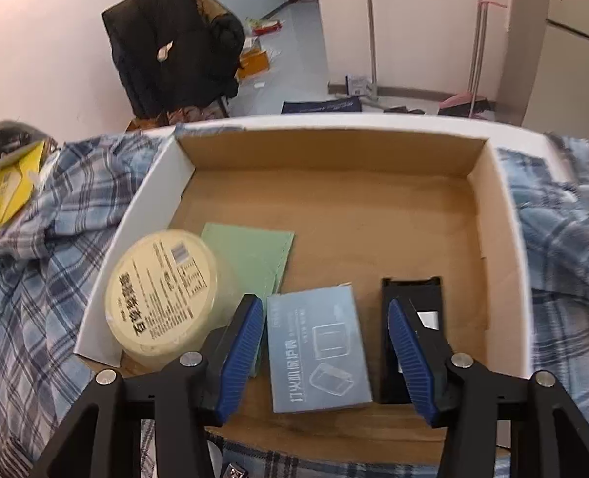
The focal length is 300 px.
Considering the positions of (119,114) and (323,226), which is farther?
(119,114)

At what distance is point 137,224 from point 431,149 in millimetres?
211

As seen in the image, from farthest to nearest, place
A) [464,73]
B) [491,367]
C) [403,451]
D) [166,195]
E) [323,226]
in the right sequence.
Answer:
1. [464,73]
2. [166,195]
3. [323,226]
4. [491,367]
5. [403,451]

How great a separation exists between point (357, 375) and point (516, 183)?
0.172 meters

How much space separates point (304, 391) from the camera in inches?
5.06

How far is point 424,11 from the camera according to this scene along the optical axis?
97.4 cm

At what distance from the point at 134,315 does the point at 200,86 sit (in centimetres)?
136.4

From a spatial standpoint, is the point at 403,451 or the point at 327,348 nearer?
the point at 403,451

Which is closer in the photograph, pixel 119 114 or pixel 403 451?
pixel 403 451

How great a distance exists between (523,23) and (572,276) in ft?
4.126

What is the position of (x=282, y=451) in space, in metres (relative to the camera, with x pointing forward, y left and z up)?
(0.101, 0.007, -0.088)

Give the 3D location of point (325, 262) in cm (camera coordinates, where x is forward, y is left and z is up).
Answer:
(18.3, -1.9, -1.5)

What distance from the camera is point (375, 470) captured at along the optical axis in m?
0.116

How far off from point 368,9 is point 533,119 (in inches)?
34.64

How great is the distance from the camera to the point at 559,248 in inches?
5.06

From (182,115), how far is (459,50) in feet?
5.486

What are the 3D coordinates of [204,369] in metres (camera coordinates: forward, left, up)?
(0.076, 0.026, -0.037)

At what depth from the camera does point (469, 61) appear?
42.78 inches

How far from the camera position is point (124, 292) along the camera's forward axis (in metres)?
0.129

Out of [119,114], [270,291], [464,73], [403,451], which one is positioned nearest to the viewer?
[403,451]

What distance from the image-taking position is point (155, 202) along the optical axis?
0.692ft

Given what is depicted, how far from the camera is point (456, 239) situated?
171mm

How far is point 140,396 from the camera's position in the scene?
2.66 inches
